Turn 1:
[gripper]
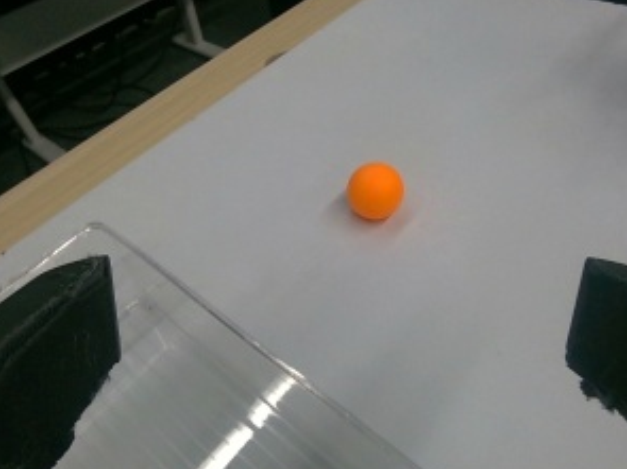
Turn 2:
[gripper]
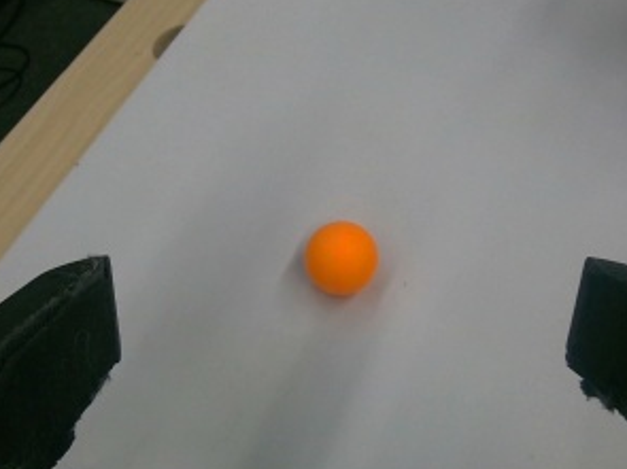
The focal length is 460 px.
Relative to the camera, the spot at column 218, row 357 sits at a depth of 10.5 inches.
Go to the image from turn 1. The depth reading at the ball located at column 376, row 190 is 12.6 inches.
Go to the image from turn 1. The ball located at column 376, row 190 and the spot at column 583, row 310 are 9.5 inches apart.
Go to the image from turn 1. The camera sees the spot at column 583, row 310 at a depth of 3.3 inches.
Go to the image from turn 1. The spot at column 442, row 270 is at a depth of 12.4 inches.
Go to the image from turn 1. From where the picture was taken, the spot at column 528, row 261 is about 12.3 inches away.
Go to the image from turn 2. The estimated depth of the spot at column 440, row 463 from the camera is 9.0 inches.
